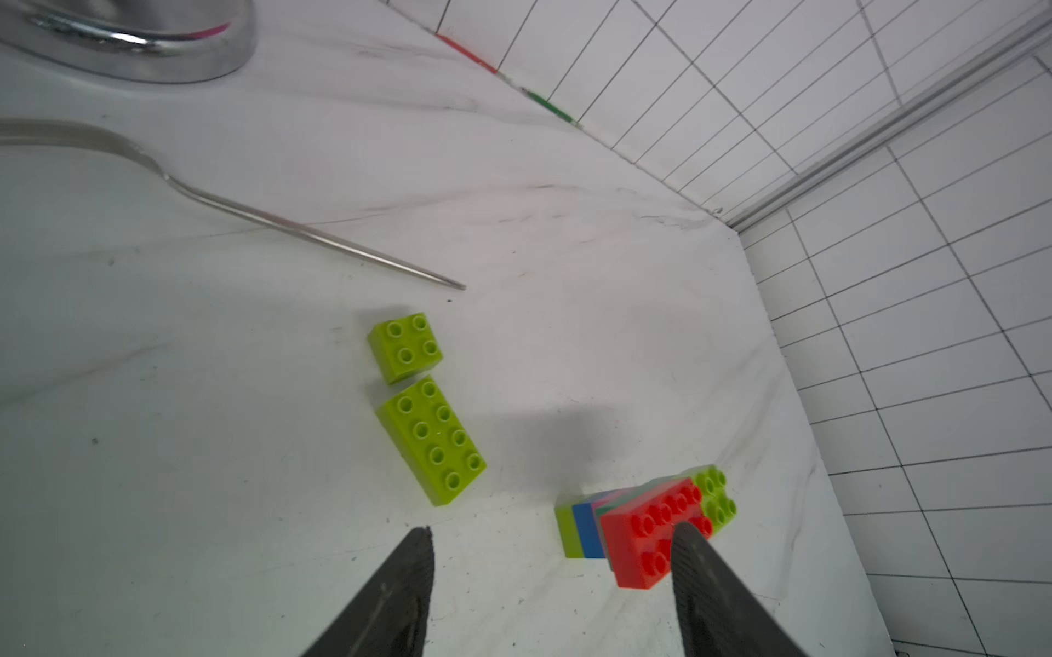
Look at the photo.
* **length estimate for the lime-green studded plastic brick located at column 418, row 418:** 6.3 cm
